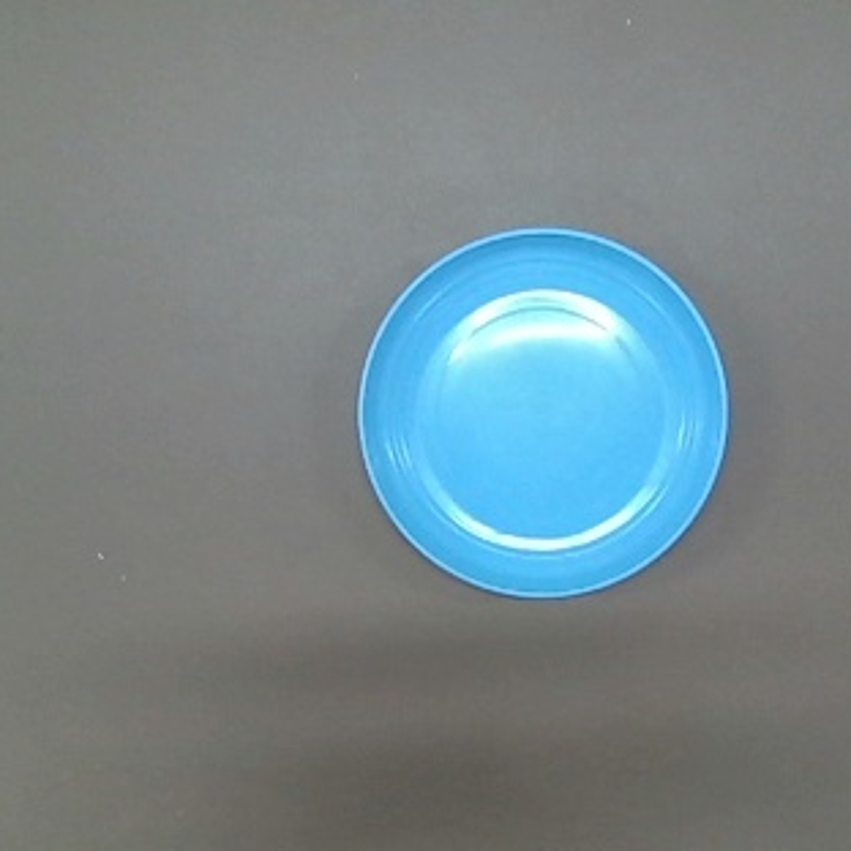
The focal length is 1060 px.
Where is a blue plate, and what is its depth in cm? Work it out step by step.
Pixel: (544, 399)
Edge pixels: (361, 413), (726, 413)
Span in pixels = 726 − 361 = 365 px
True span ≈ 19.7 cm
Distance from the camera = focal length × true span / span in pixels = 1060 × 19.7 / 365 = 57.2 cm
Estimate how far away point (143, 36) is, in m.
0.571
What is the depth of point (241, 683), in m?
0.607
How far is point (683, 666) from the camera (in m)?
0.604
